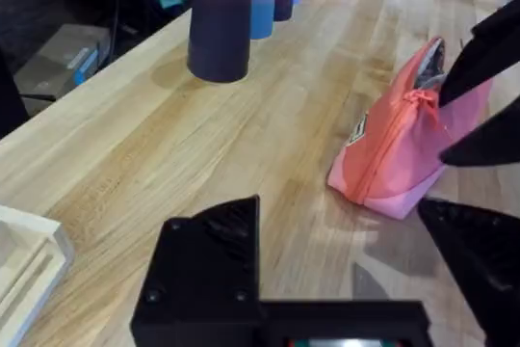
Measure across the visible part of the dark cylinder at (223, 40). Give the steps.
True span ≈ 6.8 cm
Edges: (189, 39), (249, 41)
Apparent span = √((249 - 189)² + (41 - 39)²) = 60 px
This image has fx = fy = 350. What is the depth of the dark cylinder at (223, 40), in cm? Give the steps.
Depth = focal length × true span / apparent span = 350 × 6.8 / 60 = 39.7 cm
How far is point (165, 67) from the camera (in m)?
0.421
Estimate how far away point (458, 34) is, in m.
0.635
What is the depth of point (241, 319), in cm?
9.3
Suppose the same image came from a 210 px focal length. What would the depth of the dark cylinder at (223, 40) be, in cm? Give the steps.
Depth = focal length × true span / apparent span = 210 × 6.8 / 60 = 23.8 cm
